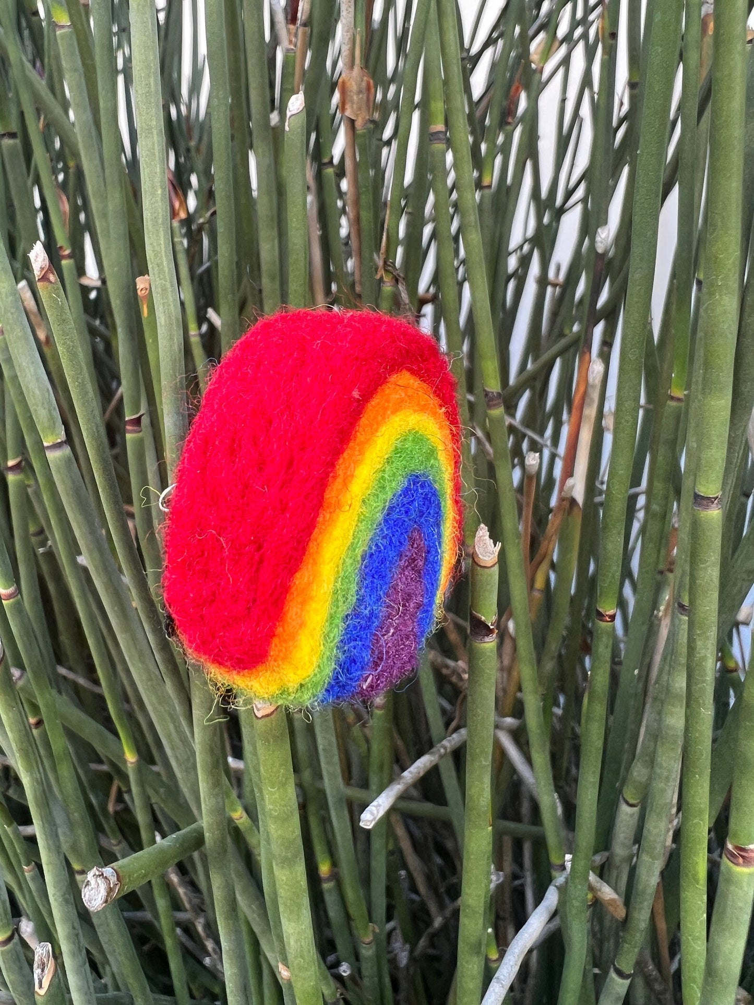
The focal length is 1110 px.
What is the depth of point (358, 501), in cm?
13.5
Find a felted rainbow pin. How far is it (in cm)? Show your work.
Location: (316, 510)
Edges: (277, 703), (356, 313)
Size in pixels = sqrt((356 - 277)**2 + (703 - 313)**2) = 398 px
Real size ~ 4.8 cm
Depth = focal length * real size / size in pixels = 1110 * 4.8 / 398 = 13.4 cm
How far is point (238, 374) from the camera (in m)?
0.136
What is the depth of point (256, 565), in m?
0.131
